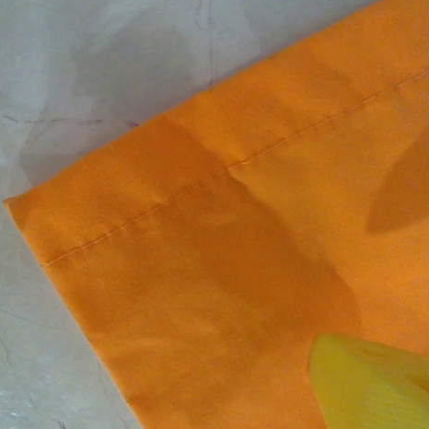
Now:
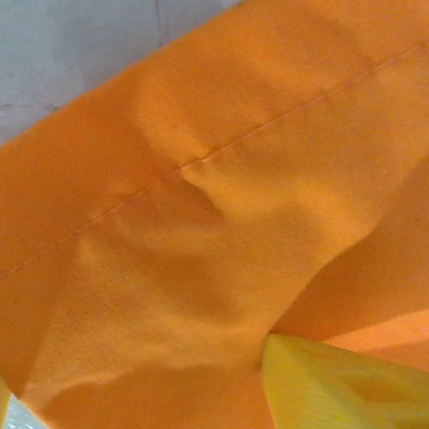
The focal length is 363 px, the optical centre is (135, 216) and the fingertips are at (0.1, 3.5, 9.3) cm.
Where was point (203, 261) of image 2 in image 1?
[241, 242]
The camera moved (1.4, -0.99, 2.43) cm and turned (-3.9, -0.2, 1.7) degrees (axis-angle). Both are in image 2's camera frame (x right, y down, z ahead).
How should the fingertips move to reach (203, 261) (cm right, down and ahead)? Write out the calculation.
Match in image 1: (241, 242)
Lens distortion: small
Without the rotation = (241, 242) rotated by (3.9, 0.2, -1.7) degrees = (242, 214)
Parallax in y = 214 - 261 = -47 px
Pixels from centre = 214 - 216 = -2 px
Depth = (focal length * move down - pixels from centre * move ahead) / parallax = (363 * (-0.99) - (-2) * 2.43) / (-47) = (-359.37 - (-4.86)) / (-47) = -354.51 / (-47) = 7.5 cm
Right of the camera = (x - centre x) * depth / focal length = (203 - 135) * 7.5 / 363 = 1.4 cm
Down from the camera = (y - centre y) * depth / focal length = (261 - 216) * 7.5 / 363 = 0.9 cm
Offset = (right, down, depth) - fingertips = (1.4, 0.9, 7.5) - (0.1, 3.5, 9.3) = (1.3, -2.6, -1.8) cm
Would closing now pinch that exact spot? no
